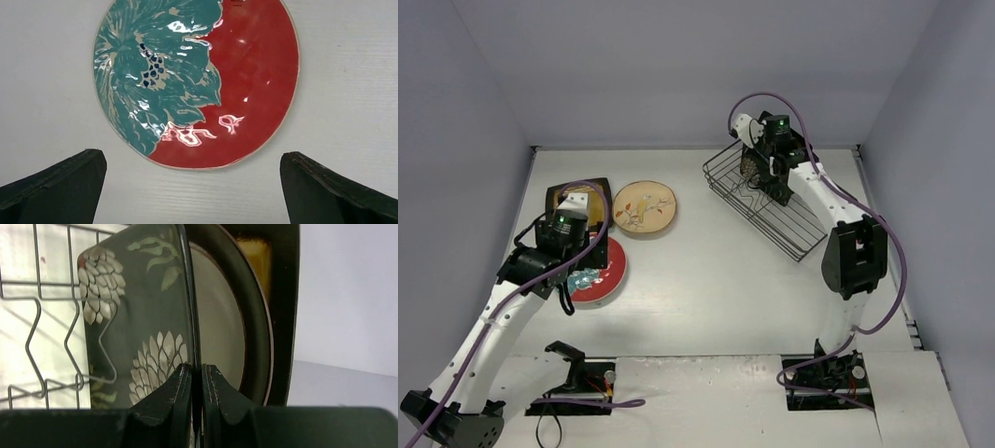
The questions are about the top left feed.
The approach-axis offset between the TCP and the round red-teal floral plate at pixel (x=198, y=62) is 6.8 inches.
